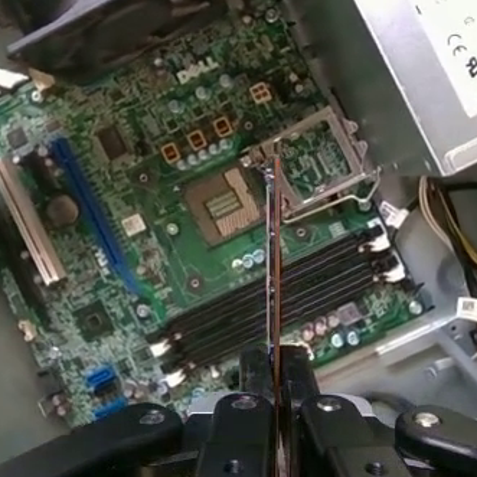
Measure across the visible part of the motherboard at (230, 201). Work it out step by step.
Physical size ≈ 24.8 cm
Edges: (3, 291), (363, 150)
Apparent size = √((363 − 3)² + (291 − 150)²) = 387 px
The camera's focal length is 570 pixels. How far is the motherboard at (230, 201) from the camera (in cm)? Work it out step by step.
Depth = focal length × physical size ÷ apparent size = 570 × 24.8 ÷ 387 = 36.5 cm
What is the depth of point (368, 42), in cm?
22.4
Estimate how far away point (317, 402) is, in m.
0.12
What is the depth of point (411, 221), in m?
0.36
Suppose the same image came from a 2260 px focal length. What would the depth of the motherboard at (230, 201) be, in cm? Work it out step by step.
Depth = focal length × physical size ÷ apparent size = 2260 × 24.8 ÷ 387 = 144.8 cm
